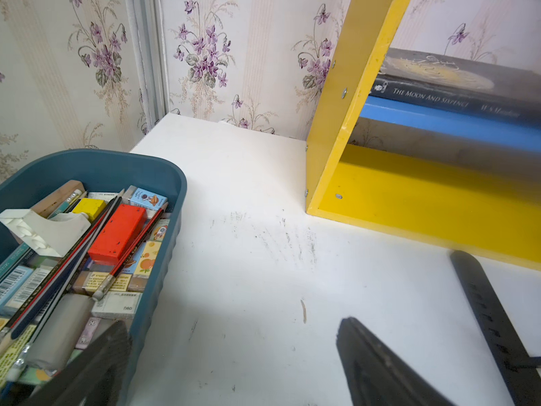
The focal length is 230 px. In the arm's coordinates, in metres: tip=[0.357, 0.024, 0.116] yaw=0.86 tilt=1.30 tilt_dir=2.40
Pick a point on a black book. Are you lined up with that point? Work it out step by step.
Black book: at (480, 89)
Where the gripper would land if it went straight down: (219, 391)
Error right in the image ≈ 0.232 m
Error up in the image ≈ 0.193 m
Image right, in the arm's axes = (cos(yaw), sin(yaw)) = (cos(0.86), sin(0.86)) = (0.652, 0.758)
Image up, in the arm's axes = (-sin(yaw), cos(yaw)) = (-0.758, 0.652)
Move = error right × image right + error up × image up = 0.232 × (0.652, 0.758) + 0.193 × (-0.758, 0.652) = (0.005, 0.302) m
New position = tip + move = (0.357, 0.024) + (0.005, 0.302) = (0.362, 0.326) m
Length of the move = √(0.005² + 0.302²) = 0.302 m
Lined up (within 0.02 m)? 0.302 ≥ 0.02, so no
